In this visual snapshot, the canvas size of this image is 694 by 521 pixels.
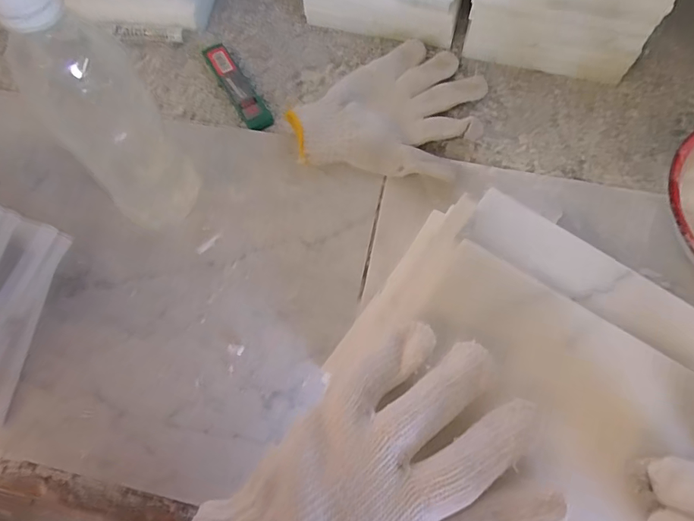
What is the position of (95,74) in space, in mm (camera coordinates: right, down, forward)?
(-141, -105, 251)

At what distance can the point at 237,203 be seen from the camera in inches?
15.24

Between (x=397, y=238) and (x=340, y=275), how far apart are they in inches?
2.25

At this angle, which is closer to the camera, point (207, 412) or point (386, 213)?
point (207, 412)

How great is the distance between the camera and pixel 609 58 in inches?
16.21

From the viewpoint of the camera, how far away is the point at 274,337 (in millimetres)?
344

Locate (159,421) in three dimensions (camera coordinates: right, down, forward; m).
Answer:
(-0.134, 0.115, 0.320)

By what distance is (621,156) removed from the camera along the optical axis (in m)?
0.408

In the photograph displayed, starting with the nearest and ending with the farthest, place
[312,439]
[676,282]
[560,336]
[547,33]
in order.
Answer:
[312,439]
[560,336]
[676,282]
[547,33]

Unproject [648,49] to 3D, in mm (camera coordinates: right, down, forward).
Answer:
(307, -214, 458)

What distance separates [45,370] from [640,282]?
413mm

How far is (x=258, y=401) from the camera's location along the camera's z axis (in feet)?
1.069

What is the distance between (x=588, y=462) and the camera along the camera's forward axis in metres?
0.217

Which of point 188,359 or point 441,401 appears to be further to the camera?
point 188,359

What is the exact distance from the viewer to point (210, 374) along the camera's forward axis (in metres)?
0.333

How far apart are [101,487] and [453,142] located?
0.400 meters

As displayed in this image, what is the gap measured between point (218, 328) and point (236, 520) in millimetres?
169

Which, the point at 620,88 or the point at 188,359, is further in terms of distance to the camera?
the point at 620,88

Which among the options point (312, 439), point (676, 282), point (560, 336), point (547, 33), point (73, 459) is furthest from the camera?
point (547, 33)

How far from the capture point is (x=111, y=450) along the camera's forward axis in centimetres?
31.3

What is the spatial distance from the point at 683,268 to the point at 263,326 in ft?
1.090

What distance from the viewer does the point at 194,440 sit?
1.035ft

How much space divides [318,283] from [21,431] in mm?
235
